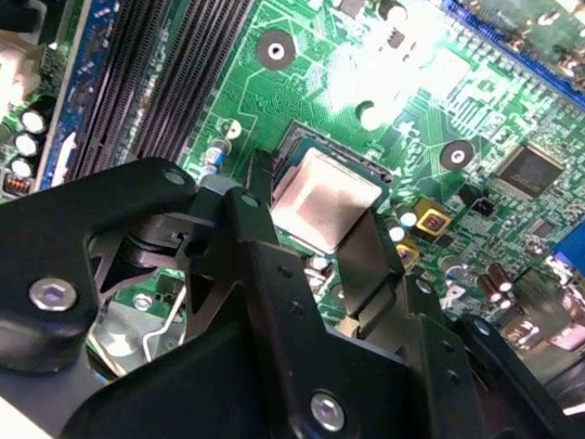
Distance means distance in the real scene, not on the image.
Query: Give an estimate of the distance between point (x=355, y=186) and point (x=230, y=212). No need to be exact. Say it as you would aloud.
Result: six centimetres
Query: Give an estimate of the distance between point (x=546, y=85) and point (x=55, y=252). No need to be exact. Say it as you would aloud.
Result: fifteen centimetres
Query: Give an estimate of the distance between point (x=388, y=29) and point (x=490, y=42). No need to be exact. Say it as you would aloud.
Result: three centimetres
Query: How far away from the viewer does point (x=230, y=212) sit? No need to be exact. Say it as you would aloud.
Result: eleven centimetres
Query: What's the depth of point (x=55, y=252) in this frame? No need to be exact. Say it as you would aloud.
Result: seven centimetres
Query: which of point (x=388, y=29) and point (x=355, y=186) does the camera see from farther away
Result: point (x=355, y=186)
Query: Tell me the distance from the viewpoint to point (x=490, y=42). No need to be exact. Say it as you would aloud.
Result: thirteen centimetres
